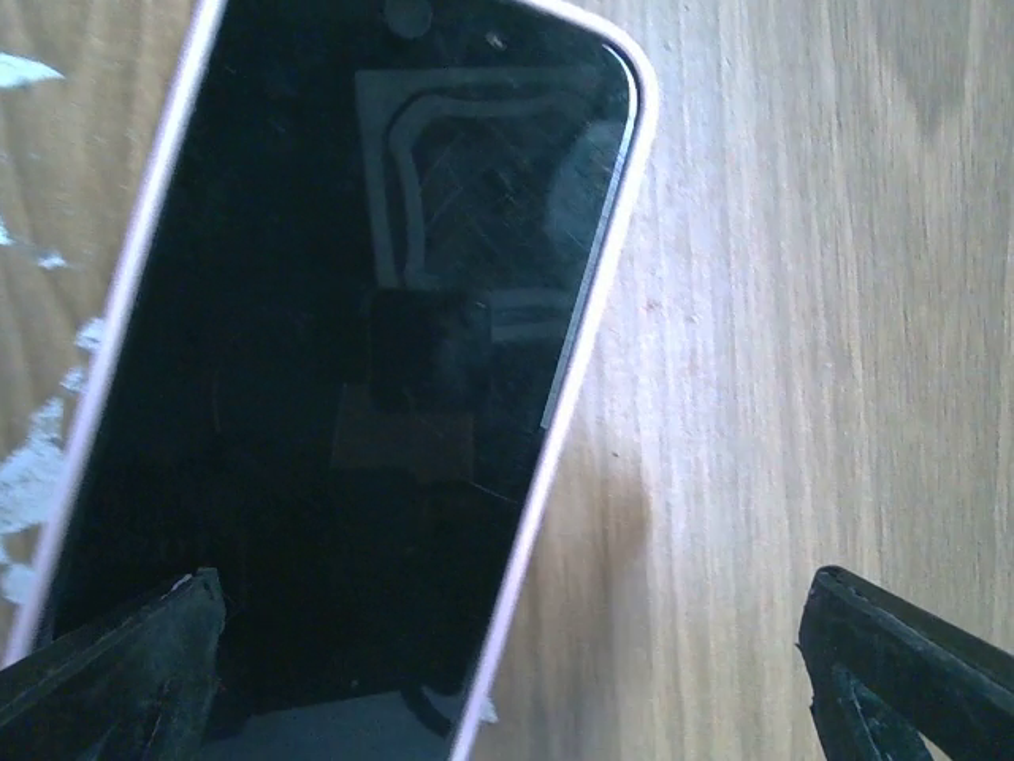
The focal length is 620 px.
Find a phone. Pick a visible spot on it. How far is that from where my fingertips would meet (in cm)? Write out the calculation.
Where the fingertips would meet: at (509, 610), depth ≈ 9.5 cm
Phone: at (371, 249), depth ≈ 10.6 cm
Ahead = object depth - fingertip depth = 10.6 - 9.5 = 1.1 cm
Right of the fingertips ≈ -2.3 cm
Down from the fingertips ≈ -5.8 cm
Distance = √(ahead² + right² + down²) = √(1.1² + (-2.3)² + (-5.8)²) = 6.3 cm
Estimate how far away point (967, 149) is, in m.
0.133
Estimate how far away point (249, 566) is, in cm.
10.8
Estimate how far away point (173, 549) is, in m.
0.105
